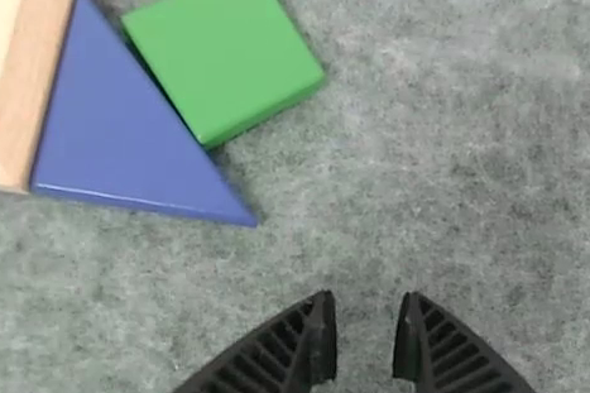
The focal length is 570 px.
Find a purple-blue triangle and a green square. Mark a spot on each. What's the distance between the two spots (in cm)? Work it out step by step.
Purple-blue triangle: pixel (116, 147), depth ≈ 12.7 cm
Green square: pixel (220, 43), depth ≈ 13.8 cm
Difference in the image plane ≈ 3.3 cm
Depth difference = 13.8 − 12.7 = 1.1 cm
Distance = √(difference in the image plane² + depth difference²) = √(3.3² + 1.1²) = 3.5 cm
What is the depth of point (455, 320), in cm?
11.7
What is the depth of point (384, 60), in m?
0.156
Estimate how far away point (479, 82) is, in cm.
16.2
